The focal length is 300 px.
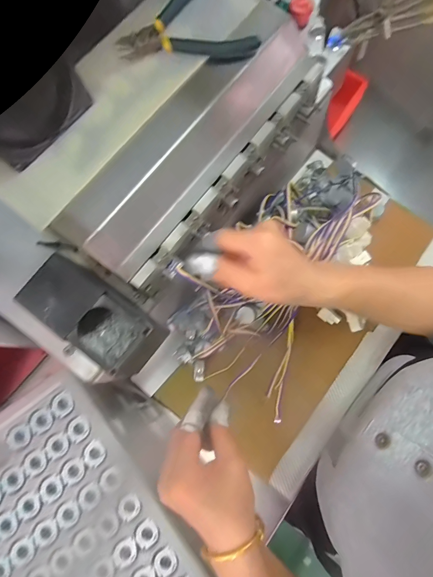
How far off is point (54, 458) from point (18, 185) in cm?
29.9

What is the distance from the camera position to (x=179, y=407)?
405 mm

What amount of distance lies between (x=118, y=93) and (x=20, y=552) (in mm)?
490

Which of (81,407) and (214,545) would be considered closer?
(214,545)

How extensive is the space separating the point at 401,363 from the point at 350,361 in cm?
8.3

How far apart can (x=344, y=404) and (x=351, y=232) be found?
233mm

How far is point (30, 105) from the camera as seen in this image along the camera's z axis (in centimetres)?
26.3

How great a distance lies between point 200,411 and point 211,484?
0.182 feet

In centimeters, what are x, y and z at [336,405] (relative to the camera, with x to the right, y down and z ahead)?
(17.0, 16.6, 39.2)

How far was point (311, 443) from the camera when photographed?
385 mm

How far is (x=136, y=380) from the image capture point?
1.339 feet

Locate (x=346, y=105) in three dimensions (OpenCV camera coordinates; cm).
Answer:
(23.4, -31.9, 53.1)

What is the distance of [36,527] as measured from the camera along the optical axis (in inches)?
13.74

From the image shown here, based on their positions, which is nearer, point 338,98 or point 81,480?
point 81,480

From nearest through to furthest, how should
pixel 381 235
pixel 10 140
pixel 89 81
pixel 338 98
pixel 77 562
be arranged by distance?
pixel 10 140 → pixel 89 81 → pixel 77 562 → pixel 381 235 → pixel 338 98

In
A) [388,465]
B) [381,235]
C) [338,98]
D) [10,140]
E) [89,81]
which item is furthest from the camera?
[338,98]

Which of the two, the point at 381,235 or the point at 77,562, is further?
the point at 381,235

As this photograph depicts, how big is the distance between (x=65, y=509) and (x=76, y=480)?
3.2 cm

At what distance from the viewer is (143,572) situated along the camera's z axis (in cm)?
32.0

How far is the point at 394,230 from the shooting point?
0.463m

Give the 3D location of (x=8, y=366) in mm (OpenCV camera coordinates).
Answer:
(-320, 127, 510)

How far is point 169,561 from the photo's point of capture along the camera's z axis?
31.9 centimetres

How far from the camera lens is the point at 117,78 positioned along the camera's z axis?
29.8 cm
